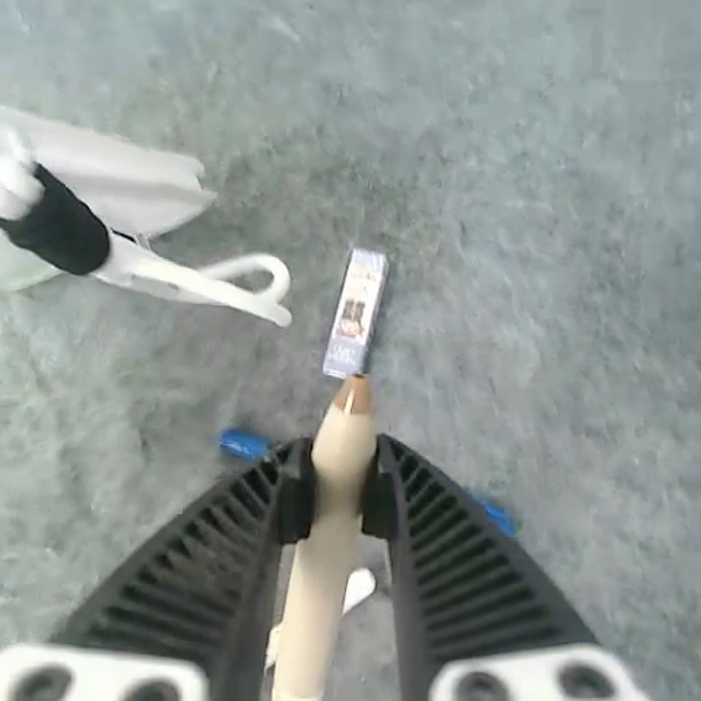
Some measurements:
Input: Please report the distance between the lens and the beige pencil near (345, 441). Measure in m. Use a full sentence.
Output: The beige pencil near (345, 441) is at a depth of 0.125 m.
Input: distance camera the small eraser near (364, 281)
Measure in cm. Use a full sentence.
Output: The camera is separated from the small eraser near (364, 281) by 31.3 cm.
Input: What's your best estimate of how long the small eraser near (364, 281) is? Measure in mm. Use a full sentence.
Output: End to end, the small eraser near (364, 281) spans about 63 mm.
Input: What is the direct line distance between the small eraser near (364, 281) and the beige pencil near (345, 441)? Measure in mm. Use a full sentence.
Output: Between the small eraser near (364, 281) and the beige pencil near (345, 441), the distance is 194 mm.
